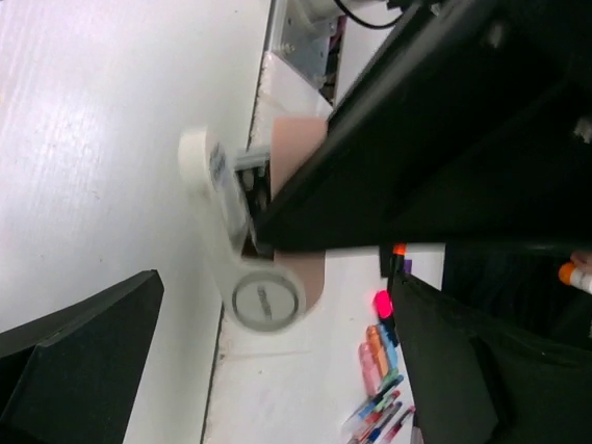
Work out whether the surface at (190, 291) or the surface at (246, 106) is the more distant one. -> The surface at (246, 106) is farther.
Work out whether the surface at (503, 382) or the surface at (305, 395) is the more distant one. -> The surface at (305, 395) is farther.
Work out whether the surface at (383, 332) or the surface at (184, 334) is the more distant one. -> The surface at (383, 332) is farther.
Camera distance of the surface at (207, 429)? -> The surface at (207, 429) sits about 0.333 metres away.
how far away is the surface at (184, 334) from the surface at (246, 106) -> Looks like 0.204 metres.
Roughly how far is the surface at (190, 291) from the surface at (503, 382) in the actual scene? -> They're about 0.278 metres apart.
